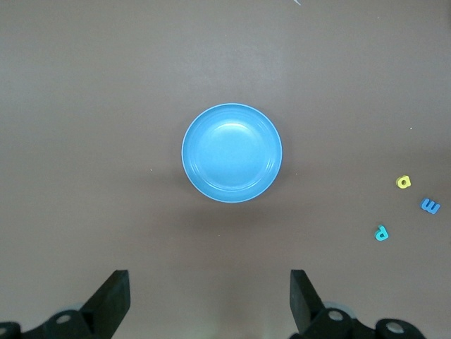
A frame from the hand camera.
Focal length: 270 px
Input: Tell me if the blue plate would slide into a 0.4 m opening without touching the sides. (Y/N)
Output: Y
Input: depth of the blue plate
Output: 0.552 m
